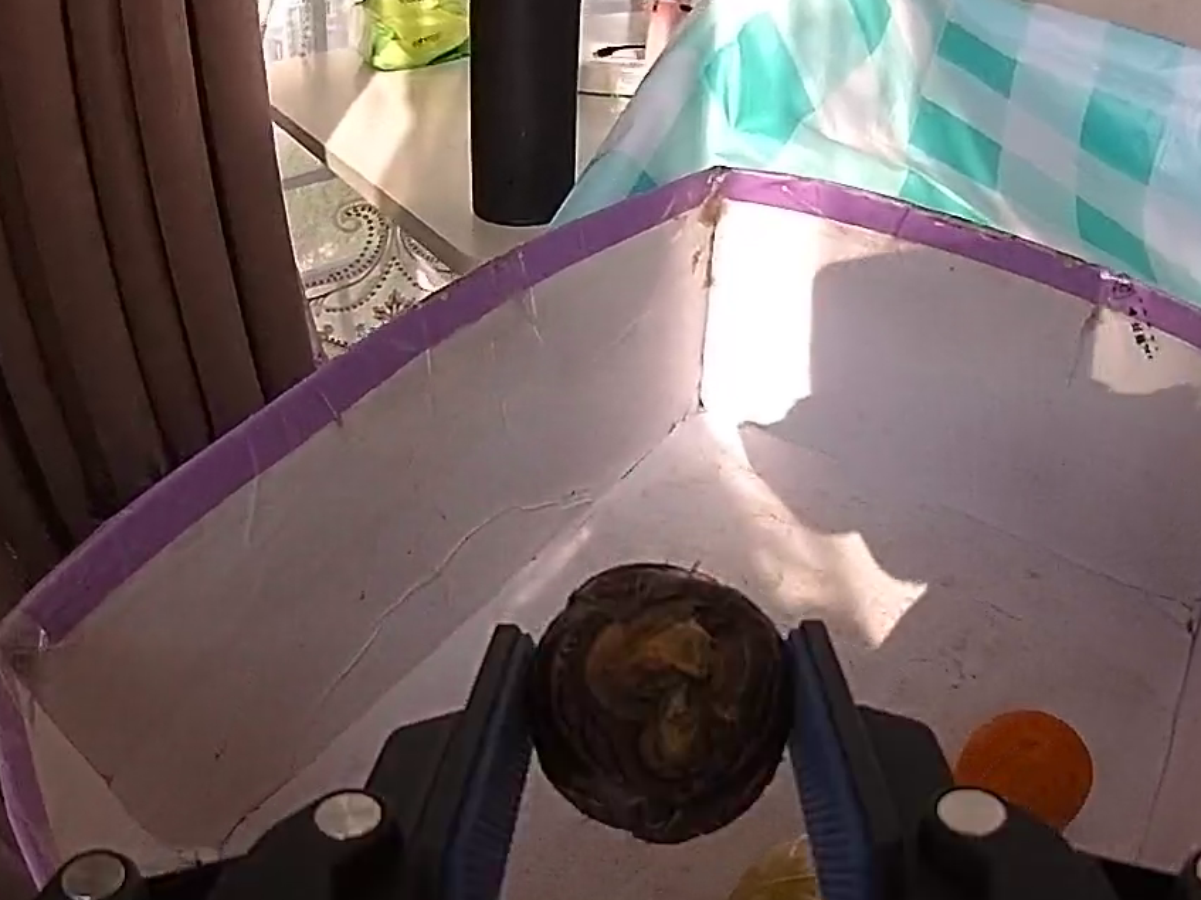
A vertical line starts at the photo's centre and slides sideways. To reach a side edge without ever crossing the green packet located at (420, 24), which way should it slide, left or right?
A) left
B) right
B

Reading the image line by line, starting at the top like a page of text, which of the green packet located at (420, 24) or the dark round fruit located at (664, 709) comes earlier?
A) the green packet
B) the dark round fruit
A

Would pushing the dark round fruit located at (664, 709) away from the green packet located at (420, 24) send it rightward in this image?
A) no
B) yes
B

In a depth map from this camera where larger values mean farther, would the dark round fruit located at (664, 709) have a larger value than the green packet located at (420, 24)?
A) no
B) yes
A

